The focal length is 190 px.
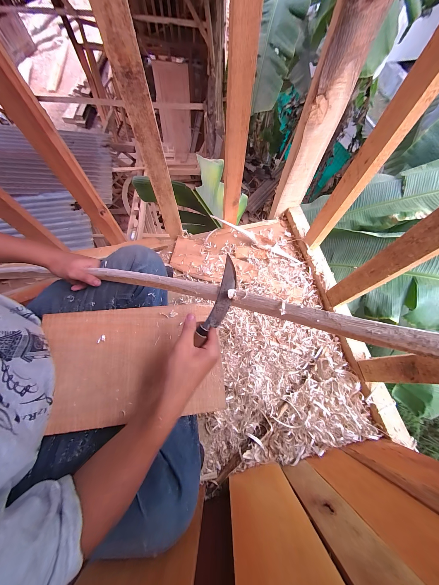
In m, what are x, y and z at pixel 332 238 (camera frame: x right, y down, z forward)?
(0.736, -0.348, 1.234)

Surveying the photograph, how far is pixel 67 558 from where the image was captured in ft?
0.670

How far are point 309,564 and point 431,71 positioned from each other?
660 mm

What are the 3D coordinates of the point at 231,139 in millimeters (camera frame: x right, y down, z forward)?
(29, -359, 448)

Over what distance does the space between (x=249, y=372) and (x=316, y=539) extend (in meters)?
0.286

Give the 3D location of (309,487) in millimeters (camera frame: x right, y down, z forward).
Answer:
(165, 357, 349)

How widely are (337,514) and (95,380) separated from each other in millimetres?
427

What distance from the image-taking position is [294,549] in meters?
0.238

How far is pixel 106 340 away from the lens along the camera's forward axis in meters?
0.354

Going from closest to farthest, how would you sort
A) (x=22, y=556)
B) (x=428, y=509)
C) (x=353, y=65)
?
(x=22, y=556), (x=428, y=509), (x=353, y=65)

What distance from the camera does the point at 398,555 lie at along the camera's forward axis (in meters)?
0.203

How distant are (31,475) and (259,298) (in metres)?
0.444

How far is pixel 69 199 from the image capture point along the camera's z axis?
193.2 cm

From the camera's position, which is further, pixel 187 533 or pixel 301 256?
pixel 301 256

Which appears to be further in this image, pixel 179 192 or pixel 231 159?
pixel 179 192

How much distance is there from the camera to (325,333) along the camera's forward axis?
0.549 meters

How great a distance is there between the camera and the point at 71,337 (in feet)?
1.131

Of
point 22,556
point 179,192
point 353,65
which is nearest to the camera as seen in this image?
point 22,556

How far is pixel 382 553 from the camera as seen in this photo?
208 millimetres

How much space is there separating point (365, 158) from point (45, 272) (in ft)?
2.397

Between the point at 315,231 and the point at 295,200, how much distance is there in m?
0.183

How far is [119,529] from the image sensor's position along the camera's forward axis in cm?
24.9

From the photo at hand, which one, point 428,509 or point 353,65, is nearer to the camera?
point 428,509
